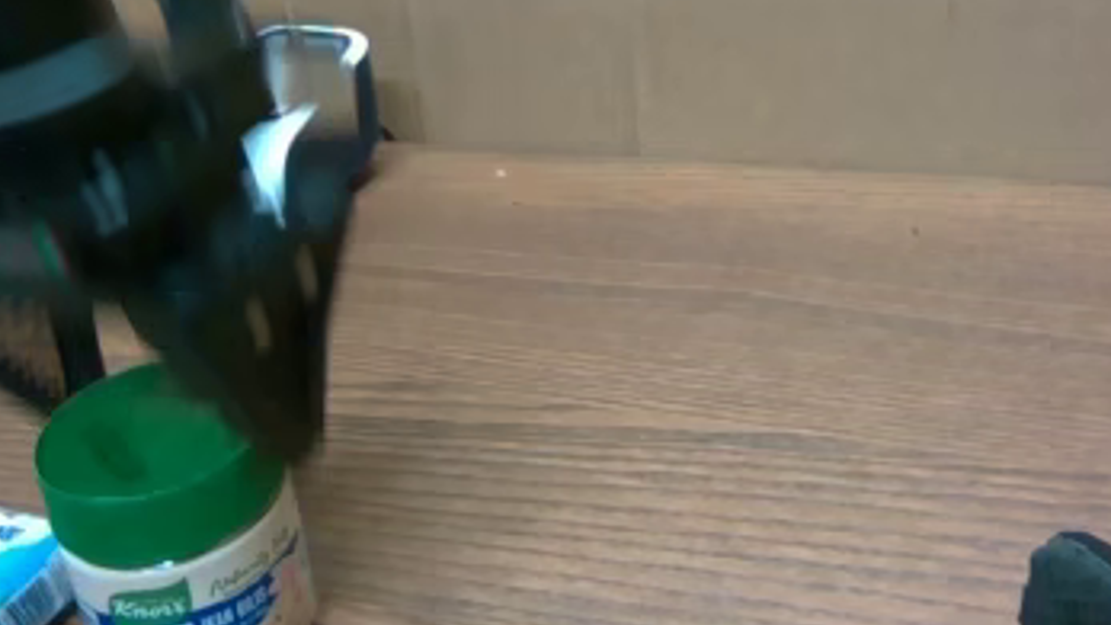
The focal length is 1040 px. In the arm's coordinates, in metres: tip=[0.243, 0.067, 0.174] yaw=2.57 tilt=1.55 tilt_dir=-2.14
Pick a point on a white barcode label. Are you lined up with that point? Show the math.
White barcode label: pixel (43, 600)
Going straight down, the gripper lands: below the image
Gap right in the image ≈ -0.167 m
Gap up in the image ≈ 0.169 m
Image right, in the arm's axes = (cos(yaw), sin(yaw)) = (cos(2.57), sin(2.57)) = (-0.841, 0.541)
Image up, in the arm's axes = (-sin(yaw), cos(yaw)) = (-0.541, -0.841)
Move = gap right × image right + gap up × image up = -0.167 × (-0.841, 0.541) + 0.169 × (-0.541, -0.841) = (0.049, -0.232) m
New position = tip + move = (0.243, 0.067) + (0.049, -0.232) = (0.292, -0.165) m
Length of the move = √(0.049² + (-0.232)²) = 0.237 m
Lined up (within 0.02 m)? 0.237 ≥ 0.02, so no
